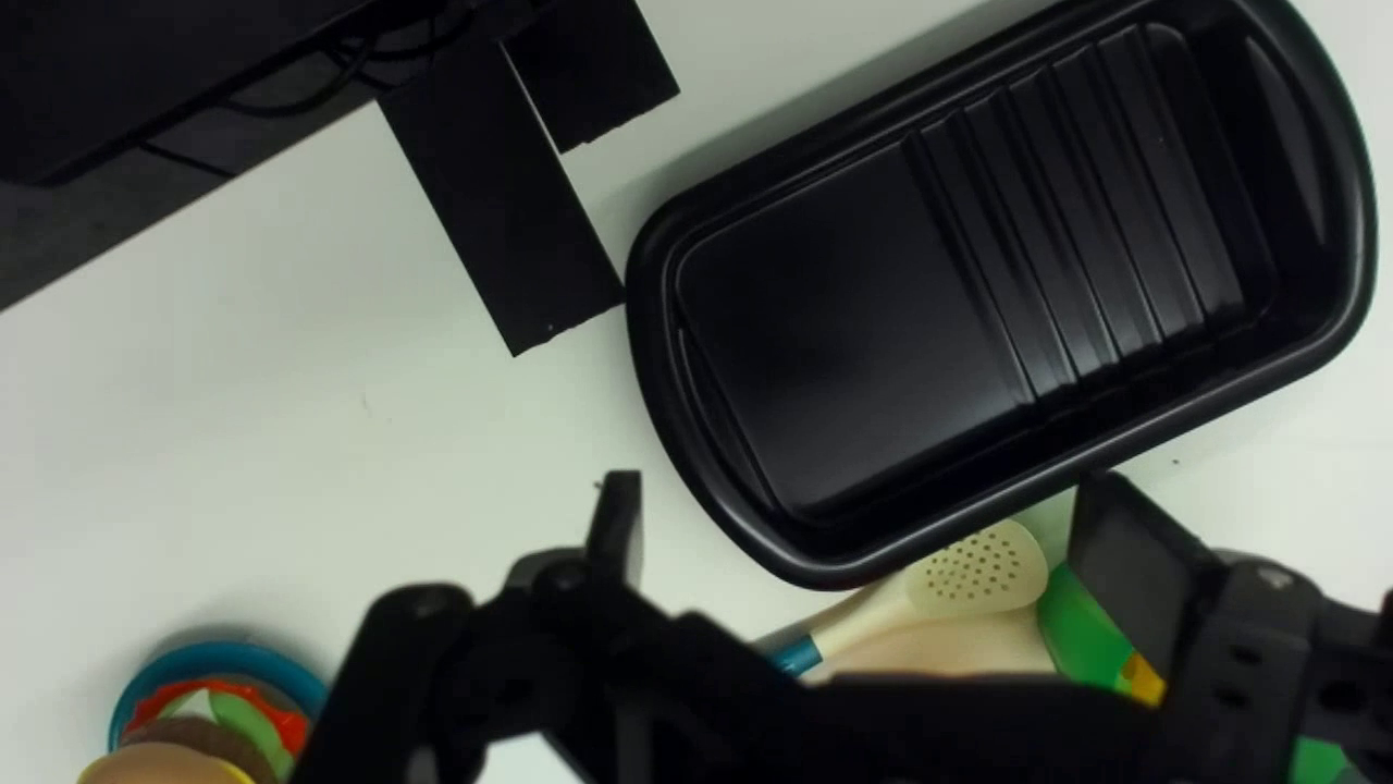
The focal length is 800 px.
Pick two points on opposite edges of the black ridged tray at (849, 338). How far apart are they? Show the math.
True span ≈ 25.5 cm
Edges: (659, 434), (1350, 110)
Apparent span = sqrt((1350 - 659)^2 + (434 - 110)^2) = 763 px
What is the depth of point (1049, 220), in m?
0.296
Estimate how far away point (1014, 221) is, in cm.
29.6
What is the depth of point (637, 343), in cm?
27.6
